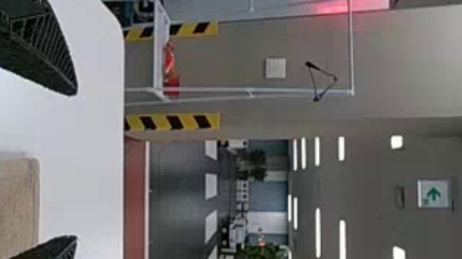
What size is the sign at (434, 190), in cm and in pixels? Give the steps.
True size: about 22.2 cm
Opposite edges: (434, 180), (434, 206)
Size in pixels = 206 - 180 = 26 px
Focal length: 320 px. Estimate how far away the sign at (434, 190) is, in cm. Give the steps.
Depth = focal length * true size / size in pixels = 320 * 22.2 / 26 = 273.2 cm
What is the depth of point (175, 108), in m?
2.125
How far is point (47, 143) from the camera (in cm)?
35.0
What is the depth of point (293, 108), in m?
1.993
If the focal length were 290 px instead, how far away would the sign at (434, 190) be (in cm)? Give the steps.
Depth = focal length * true size / size in pixels = 290 * 22.2 / 26 = 247.6 cm
